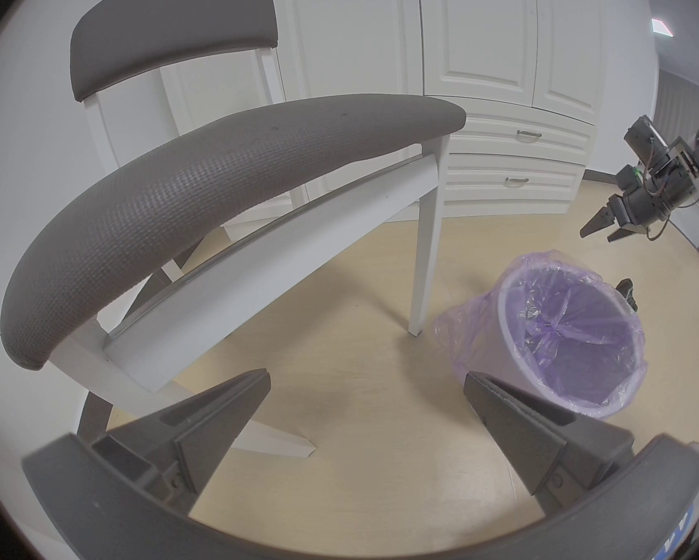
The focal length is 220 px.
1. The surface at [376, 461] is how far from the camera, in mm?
About 309 mm
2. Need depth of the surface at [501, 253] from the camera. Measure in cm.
About 61.2 cm
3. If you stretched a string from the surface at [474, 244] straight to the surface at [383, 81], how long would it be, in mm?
About 590 mm
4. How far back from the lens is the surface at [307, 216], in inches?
About 4.9 in
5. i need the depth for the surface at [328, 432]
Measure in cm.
About 35.7 cm
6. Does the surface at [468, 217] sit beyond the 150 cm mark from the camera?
No
